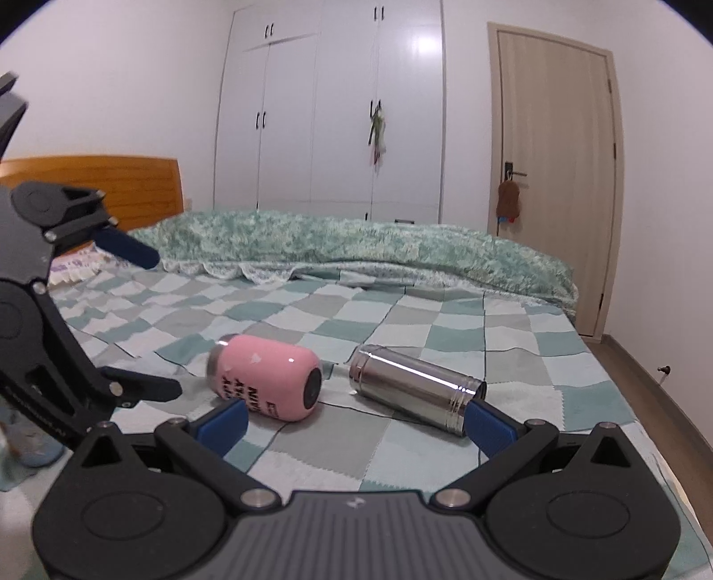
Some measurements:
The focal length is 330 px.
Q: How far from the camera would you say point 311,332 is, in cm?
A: About 54.7 cm.
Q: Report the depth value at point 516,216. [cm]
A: Roughly 165.2 cm from the viewpoint.
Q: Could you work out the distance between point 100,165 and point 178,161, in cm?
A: Around 66.9 cm.
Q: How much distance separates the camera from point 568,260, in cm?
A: It's 166.3 cm away.
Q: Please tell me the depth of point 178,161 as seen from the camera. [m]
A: 1.777 m.
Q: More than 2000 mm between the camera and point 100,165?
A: No
